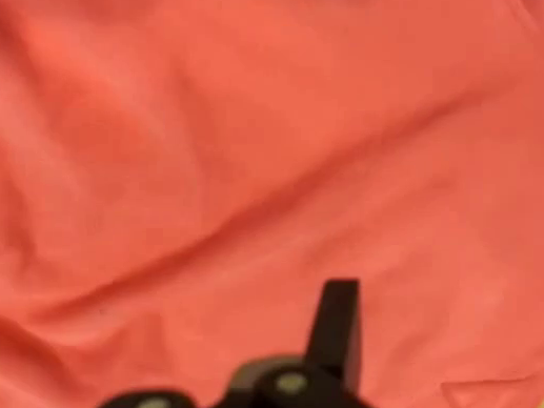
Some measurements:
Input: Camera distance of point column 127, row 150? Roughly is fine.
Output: It's roughly 43 cm from the lens.
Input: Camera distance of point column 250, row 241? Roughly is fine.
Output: It's roughly 46 cm from the lens.
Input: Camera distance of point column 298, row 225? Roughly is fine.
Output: It's roughly 45 cm from the lens.
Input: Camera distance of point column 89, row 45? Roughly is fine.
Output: It's roughly 40 cm from the lens.
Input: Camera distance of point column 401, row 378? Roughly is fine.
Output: It's roughly 53 cm from the lens.
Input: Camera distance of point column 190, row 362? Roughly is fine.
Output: It's roughly 51 cm from the lens.
